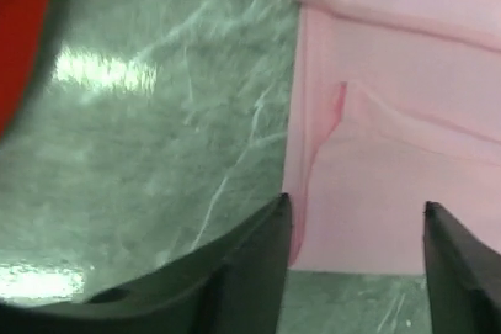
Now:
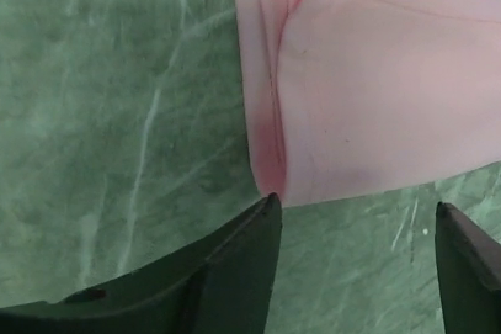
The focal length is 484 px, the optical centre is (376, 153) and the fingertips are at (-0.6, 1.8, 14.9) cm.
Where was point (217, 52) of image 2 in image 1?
[270, 158]
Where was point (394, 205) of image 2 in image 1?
[384, 294]
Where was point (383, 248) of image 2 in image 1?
[370, 328]
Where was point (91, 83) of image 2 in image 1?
[187, 166]
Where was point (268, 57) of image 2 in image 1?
[304, 166]
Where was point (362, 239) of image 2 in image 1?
[353, 316]
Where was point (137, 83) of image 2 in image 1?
[214, 170]
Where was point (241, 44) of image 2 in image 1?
[286, 156]
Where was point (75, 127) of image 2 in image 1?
[171, 192]
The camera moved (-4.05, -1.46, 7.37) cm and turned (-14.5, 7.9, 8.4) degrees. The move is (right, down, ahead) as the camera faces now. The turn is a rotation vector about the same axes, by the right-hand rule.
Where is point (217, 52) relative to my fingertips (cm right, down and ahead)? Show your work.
Same point in image 1: (270, 158)
Lens distortion: small
With the camera's turn undone = (270, 158) rotated by (14.5, -7.9, -8.4) degrees = (186, 53)
Shift in x = 186 - 217 = -31 px
Pixels from centre = 186 - 376 = -190 px
Depth = (focal length × move right - pixels from centre × move ahead) / shift = (484 × (-4.05) - (-190) × 7.37) / (-31) = (-1960.2 - (-1400.3)) / (-31) = -559.9 / (-31) = 18.1 cm
Right of the camera = (x - centre x) × depth / focal length = (217 - 376) × 18.1 / 484 = -5.9 cm
Down from the camera = (y - centre y) × depth / focal length = (52 - 153) × 18.1 / 484 = -3.8 cm
Offset = (right, down, depth) - fingertips = (-5.9, -3.8, 18.1) - (-0.6, 1.8, 14.9) = (-5.3, -5.6, 3.2) cm
Between the fingers? no
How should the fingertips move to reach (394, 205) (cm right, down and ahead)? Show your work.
Same point in image 1: (384, 294)
Lens distortion: small
With the camera's turn undone = (384, 294) rotated by (14.5, -7.9, -8.4) degrees = (329, 171)
Shift in x = 329 - 394 = -65 px
Pixels from centre = 329 - 376 = -47 px
Depth = (focal length × move right - pixels from centre × move ahead) / shift = (484 × (-4.05) - (-47) × 7.37) / (-65) = (-1960.2 - (-346.39)) / (-65) = -1613.81 / (-65) = 24.8 cm
Right of the camera = (x - centre x) × depth / focal length = (394 - 376) × 24.8 / 484 = 0.9 cm
Down from the camera = (y - centre y) × depth / focal length = (205 - 153) × 24.8 / 484 = 2.7 cm
Offset = (right, down, depth) - fingertips = (0.9, 2.7, 24.8) - (-0.6, 1.8, 14.9) = (1.5, 0.9, 9.9) cm
Between the fingers? no
